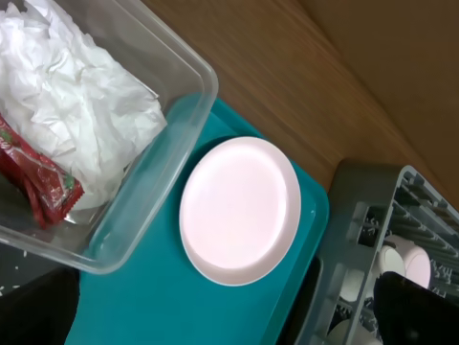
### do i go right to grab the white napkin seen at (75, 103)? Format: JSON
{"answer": false}

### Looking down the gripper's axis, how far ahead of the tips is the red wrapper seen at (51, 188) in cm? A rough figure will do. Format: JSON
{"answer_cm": 15}

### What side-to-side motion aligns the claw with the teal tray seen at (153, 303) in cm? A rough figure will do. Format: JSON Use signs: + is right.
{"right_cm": -9}

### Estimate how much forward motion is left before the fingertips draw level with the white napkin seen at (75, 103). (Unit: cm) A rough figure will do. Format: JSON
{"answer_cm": 20}

